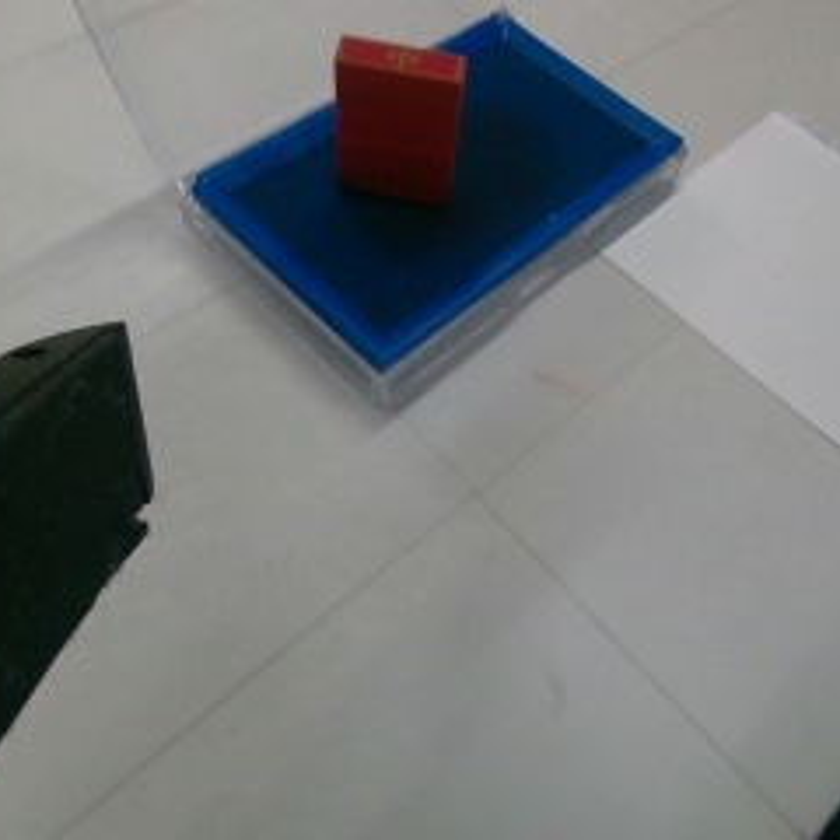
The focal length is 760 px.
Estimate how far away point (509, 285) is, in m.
0.215
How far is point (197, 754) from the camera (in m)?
0.158
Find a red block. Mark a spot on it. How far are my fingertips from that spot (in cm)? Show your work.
Where the fingertips would meet: at (502, 387), depth ≈ 10.8 cm
Red block: at (397, 117), depth ≈ 19.9 cm
Forward = object depth − fingertip depth = 19.9 − 10.8 = 9.1 cm
Right of the fingertips ≈ -2.4 cm
Down from the fingertips ≈ -7.5 cm
Distance = √(forward² + right² + down²) = √(9.1² + (-2.4)² + (-7.5)²) = 12.0 cm
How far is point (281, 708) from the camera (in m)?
0.164
